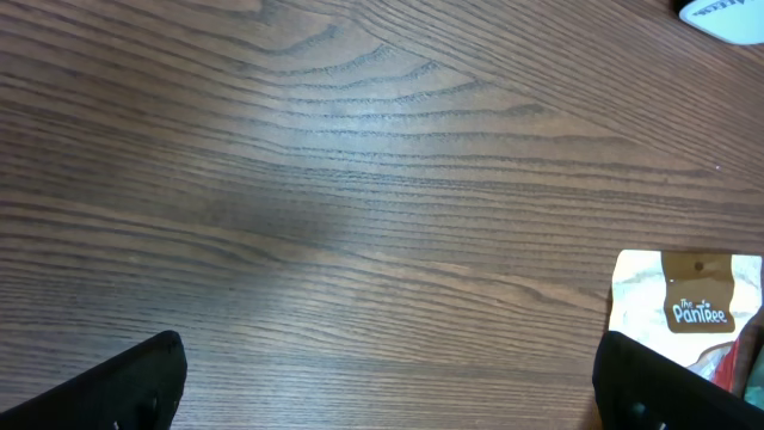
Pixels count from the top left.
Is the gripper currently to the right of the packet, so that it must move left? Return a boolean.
false
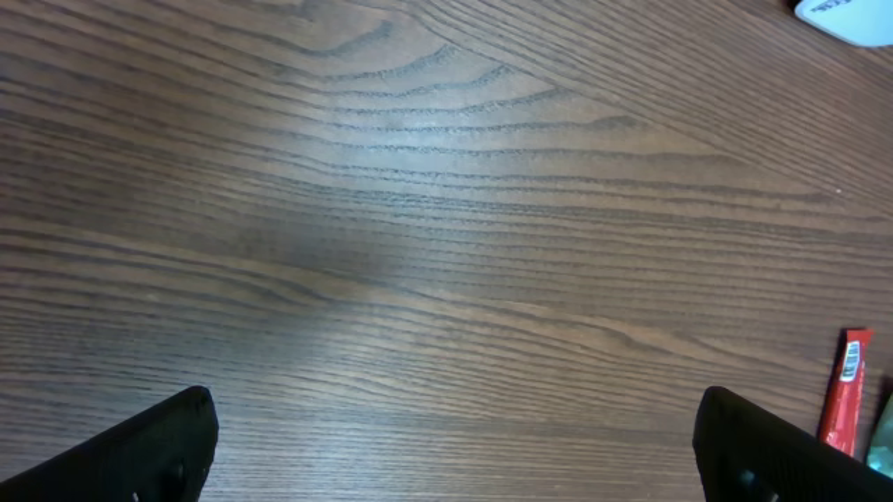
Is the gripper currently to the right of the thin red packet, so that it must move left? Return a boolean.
false
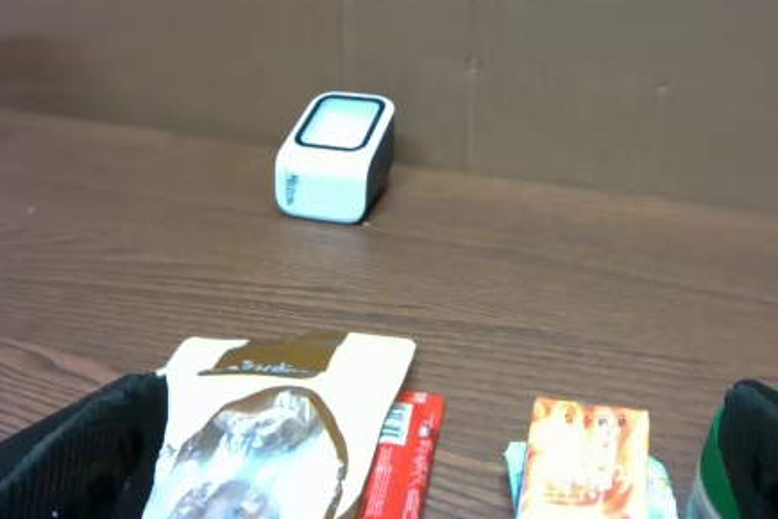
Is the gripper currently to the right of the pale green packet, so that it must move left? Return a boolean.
false
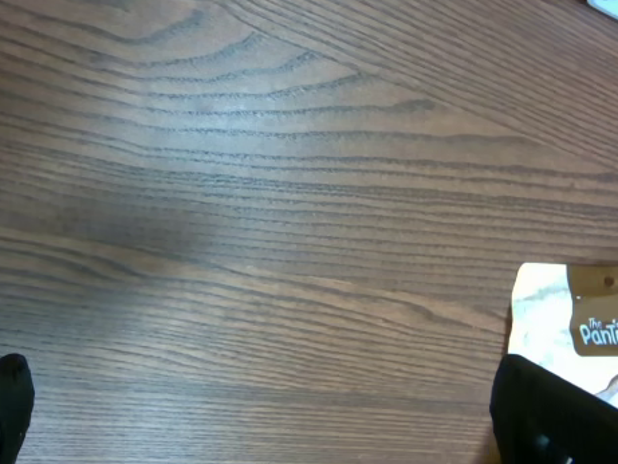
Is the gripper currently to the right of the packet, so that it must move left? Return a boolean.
false
